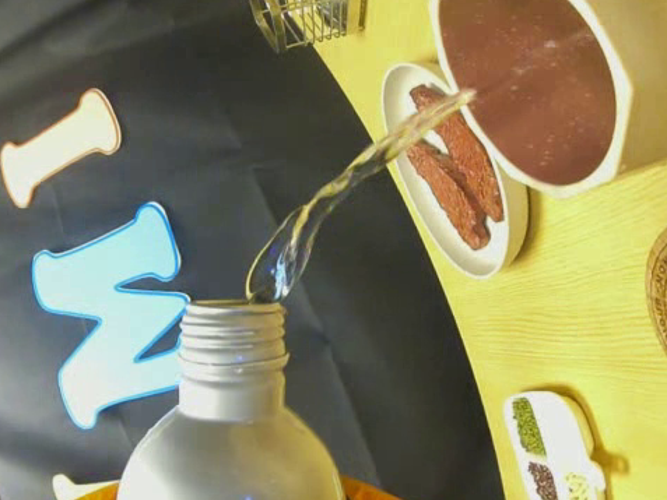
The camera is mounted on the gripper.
pixel (455, 430) minus the oval white snack dish at pixel (455, 185) depth: 22.4 cm
extra depth of pixel (30, 496) over pixel (550, 185): 45.9 cm
depth to pixel (565, 119): 13.9 cm
straight-line distance pixel (269, 113) to the oval white snack dish at pixel (455, 185): 44.3 cm
pixel (269, 113) depth value: 70.2 cm
pixel (484, 471) z-depth: 56.0 cm
